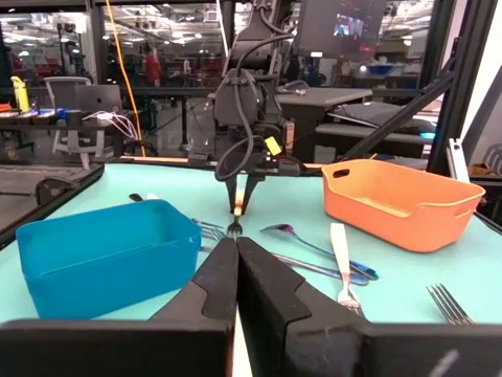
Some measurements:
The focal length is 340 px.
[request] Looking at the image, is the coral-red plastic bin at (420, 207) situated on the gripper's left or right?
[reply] right
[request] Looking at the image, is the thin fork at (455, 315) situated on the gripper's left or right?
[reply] right
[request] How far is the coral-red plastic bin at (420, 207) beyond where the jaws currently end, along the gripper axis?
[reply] approximately 307 millimeters
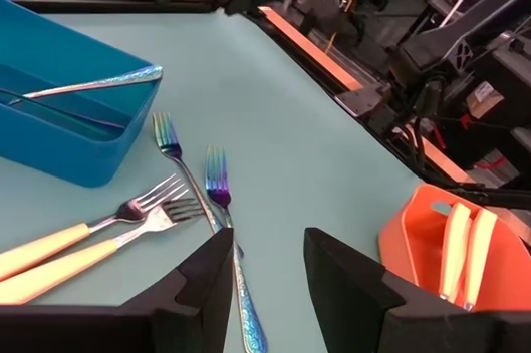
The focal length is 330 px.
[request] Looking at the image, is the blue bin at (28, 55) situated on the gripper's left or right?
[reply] left
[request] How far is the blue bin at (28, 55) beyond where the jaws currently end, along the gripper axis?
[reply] approximately 257 millimeters
